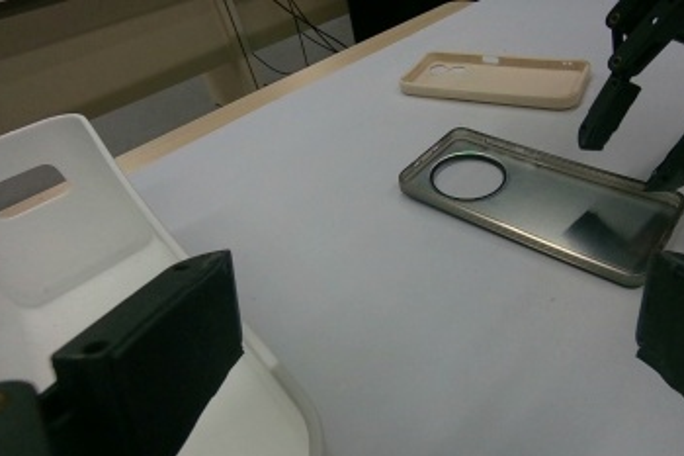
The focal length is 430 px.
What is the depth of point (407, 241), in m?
0.268
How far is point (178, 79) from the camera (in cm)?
149.8
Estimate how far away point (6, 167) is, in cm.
23.2
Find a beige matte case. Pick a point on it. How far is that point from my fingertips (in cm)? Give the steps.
Where the fingertips would meet: pixel (440, 263), depth: about 11.4 cm
Beige matte case: pixel (530, 83), depth: about 39.4 cm
Forward = object depth - fingertip depth = 39.4 - 11.4 = 28.0 cm
Right of the fingertips: about 10.8 cm
Down from the fingertips: about -14.9 cm
Straight-line distance = sqrt(forward^2 + right^2 + down^2) = sqrt(28.0^2 + 10.8^2 + (-14.9)^2) = 33.5 cm
